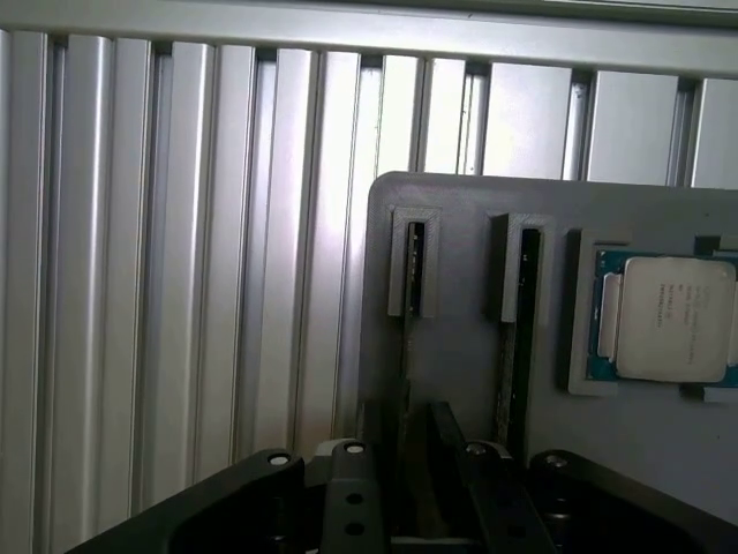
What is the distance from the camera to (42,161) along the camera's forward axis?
0.576 feet

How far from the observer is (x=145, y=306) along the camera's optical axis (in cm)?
18.0

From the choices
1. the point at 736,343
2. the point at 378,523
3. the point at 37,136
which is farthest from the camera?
the point at 37,136

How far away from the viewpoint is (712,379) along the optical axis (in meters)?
0.153

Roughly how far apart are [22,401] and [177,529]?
151 millimetres

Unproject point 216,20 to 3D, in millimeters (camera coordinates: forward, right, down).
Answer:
(170, -58, -99)

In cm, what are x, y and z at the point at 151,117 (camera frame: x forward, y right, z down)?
(17.6, -8.4, -6.4)

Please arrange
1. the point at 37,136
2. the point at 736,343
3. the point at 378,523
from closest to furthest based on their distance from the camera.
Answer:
the point at 378,523 < the point at 736,343 < the point at 37,136

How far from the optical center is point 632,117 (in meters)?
0.168

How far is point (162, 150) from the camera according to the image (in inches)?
6.94

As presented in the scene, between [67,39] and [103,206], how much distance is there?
0.215 ft

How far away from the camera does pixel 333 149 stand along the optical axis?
0.173m

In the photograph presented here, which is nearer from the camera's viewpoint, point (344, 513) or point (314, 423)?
point (344, 513)

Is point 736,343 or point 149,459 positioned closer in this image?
point 736,343

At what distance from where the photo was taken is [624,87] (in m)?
0.168

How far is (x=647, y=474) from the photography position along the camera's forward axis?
169mm

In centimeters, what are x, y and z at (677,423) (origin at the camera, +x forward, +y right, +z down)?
(16.7, 11.5, 5.2)

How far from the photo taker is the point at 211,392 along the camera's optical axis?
0.180 meters

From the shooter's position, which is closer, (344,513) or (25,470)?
(344,513)

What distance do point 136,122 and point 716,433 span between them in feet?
0.818

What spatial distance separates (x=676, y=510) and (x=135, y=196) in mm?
189

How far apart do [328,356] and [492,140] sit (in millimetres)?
104

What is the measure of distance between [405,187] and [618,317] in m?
0.086
